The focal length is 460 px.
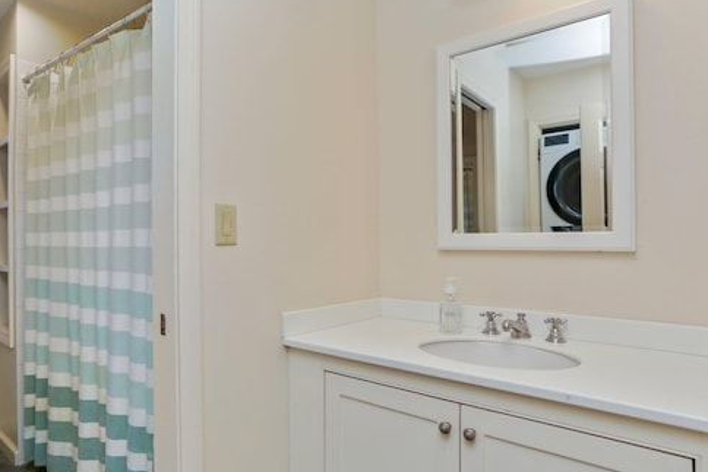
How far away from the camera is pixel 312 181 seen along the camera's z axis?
149 cm

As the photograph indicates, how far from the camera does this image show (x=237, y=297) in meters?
1.24

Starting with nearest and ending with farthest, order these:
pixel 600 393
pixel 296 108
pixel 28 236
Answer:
pixel 600 393, pixel 296 108, pixel 28 236

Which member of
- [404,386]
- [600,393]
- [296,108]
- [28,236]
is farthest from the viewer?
[28,236]

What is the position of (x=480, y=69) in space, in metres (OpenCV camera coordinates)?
(0.42, -0.56, 1.60)

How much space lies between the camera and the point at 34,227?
6.52ft

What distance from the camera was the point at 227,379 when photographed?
1214 millimetres

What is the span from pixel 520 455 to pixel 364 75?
135cm

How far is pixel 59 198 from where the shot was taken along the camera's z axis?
182cm

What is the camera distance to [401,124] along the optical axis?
69.3 inches

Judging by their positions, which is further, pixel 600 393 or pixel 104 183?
pixel 104 183

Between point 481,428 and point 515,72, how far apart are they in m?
1.09

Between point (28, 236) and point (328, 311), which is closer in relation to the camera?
point (328, 311)

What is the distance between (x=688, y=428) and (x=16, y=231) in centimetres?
254

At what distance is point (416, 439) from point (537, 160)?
0.92 m

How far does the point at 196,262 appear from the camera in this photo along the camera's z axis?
1140mm

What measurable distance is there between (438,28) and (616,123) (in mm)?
683

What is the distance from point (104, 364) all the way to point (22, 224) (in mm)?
989

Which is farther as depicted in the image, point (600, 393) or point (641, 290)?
point (641, 290)

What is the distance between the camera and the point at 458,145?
1.62m

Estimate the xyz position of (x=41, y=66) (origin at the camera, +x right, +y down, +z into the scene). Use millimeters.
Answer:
(-1496, -813, 2090)

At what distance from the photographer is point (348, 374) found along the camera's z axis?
126cm

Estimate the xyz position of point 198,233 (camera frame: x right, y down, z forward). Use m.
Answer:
(-0.40, -0.01, 1.15)
